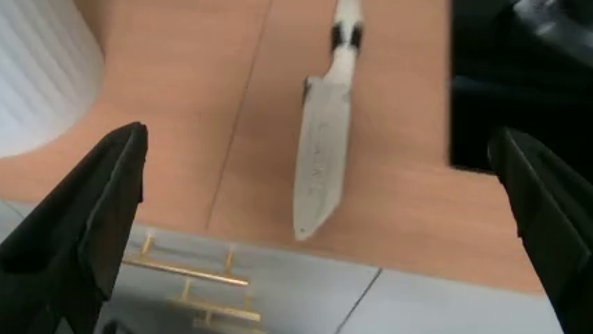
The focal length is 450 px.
In terms of distance to the camera, which is greater: the spot at pixel (x=239, y=112) or the spot at pixel (x=33, y=56)?
The spot at pixel (x=239, y=112).
Does the spot at pixel (x=329, y=230) fall at a range of less than 60 centimetres from the camera?
Yes.
Estimate the true distance between the spot at pixel (x=186, y=323) and the spot at pixel (x=164, y=186). In cm, please.
Approx. 78.6 centimetres.
